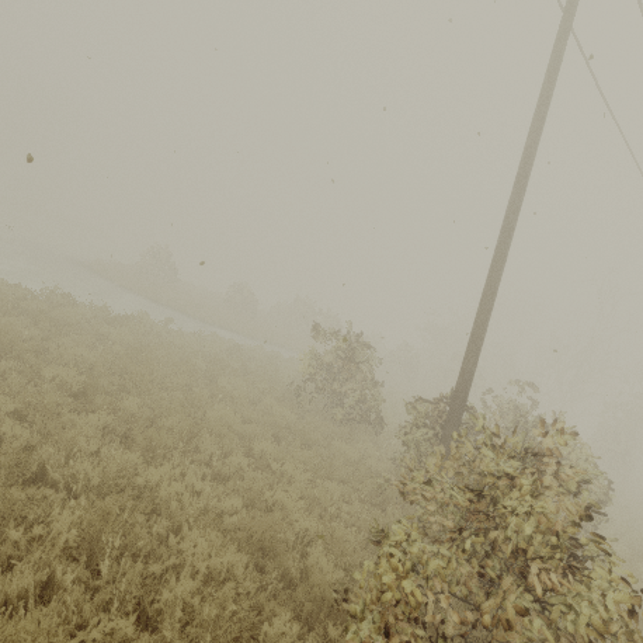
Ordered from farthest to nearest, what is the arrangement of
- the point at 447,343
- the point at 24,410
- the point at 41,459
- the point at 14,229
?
1. the point at 447,343
2. the point at 14,229
3. the point at 24,410
4. the point at 41,459

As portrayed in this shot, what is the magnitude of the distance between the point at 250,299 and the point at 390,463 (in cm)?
2257

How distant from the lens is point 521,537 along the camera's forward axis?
13.8 ft

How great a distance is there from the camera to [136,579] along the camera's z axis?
397cm

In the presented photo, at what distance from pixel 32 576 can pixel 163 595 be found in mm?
1068

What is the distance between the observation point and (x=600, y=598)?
11.7 feet

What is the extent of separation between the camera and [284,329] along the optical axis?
103ft

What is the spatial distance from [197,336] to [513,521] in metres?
14.5

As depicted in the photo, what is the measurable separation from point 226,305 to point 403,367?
1332 cm

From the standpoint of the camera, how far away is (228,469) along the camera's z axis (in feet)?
23.2

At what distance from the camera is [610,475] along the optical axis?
79.7 ft

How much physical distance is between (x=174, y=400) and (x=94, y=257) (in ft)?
102

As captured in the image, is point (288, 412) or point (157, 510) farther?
point (288, 412)

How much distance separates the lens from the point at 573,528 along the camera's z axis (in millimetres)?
3854

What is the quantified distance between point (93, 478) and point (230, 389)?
243 inches

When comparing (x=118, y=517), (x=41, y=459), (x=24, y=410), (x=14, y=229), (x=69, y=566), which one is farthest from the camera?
(x=14, y=229)

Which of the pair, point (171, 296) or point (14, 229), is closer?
point (171, 296)

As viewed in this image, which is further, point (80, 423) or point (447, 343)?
point (447, 343)

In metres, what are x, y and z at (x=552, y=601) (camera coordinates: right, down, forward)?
(2.02, 2.46, 3.72)
